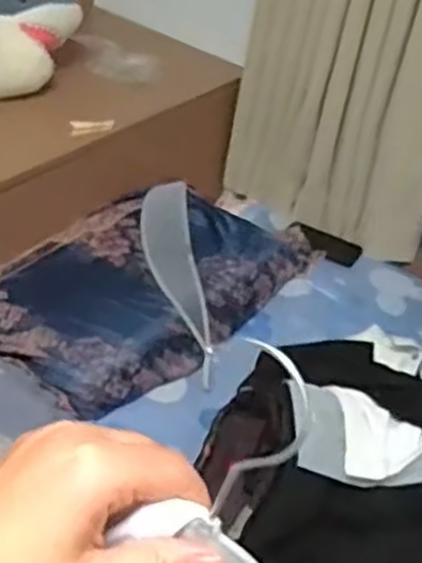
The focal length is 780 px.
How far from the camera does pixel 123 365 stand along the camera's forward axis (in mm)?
1202

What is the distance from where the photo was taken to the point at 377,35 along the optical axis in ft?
4.610

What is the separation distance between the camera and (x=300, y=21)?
4.776 ft

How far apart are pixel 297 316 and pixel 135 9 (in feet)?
2.996

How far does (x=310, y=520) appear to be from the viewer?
3.052ft

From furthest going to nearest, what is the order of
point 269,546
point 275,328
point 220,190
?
point 220,190 → point 275,328 → point 269,546

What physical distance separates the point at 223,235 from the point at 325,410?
56.6 centimetres

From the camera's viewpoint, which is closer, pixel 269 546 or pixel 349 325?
pixel 269 546

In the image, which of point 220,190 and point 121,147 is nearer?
point 121,147

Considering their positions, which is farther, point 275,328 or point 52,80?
point 52,80

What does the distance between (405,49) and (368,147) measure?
198mm

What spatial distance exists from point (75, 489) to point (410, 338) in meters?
1.196

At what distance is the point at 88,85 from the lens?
156.1 cm

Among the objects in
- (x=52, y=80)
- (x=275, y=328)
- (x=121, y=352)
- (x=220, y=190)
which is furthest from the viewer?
(x=220, y=190)

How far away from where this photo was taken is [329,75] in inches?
58.16

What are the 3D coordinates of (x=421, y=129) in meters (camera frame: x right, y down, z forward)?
(0.380, -0.276, 1.465)

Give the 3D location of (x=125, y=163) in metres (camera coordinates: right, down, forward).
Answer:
(-0.177, -0.242, 1.596)

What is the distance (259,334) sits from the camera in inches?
53.27

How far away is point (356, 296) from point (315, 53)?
45.7 centimetres

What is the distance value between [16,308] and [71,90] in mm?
507

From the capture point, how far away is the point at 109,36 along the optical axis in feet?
5.671

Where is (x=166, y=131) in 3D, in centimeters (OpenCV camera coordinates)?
(-9.4, -30.9, 161.0)

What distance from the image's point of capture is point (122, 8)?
74.15 inches
